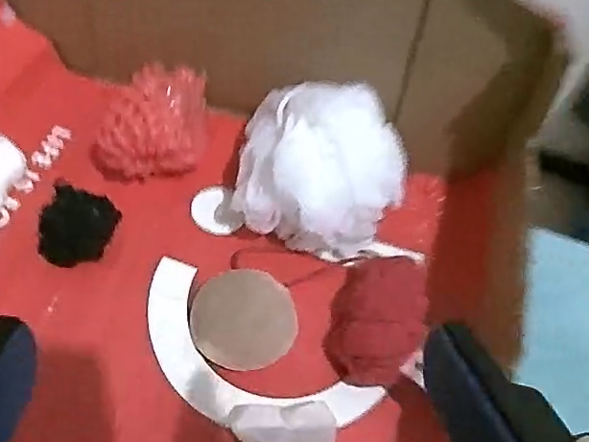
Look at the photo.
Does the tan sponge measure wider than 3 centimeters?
yep
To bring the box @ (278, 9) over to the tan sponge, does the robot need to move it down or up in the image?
down
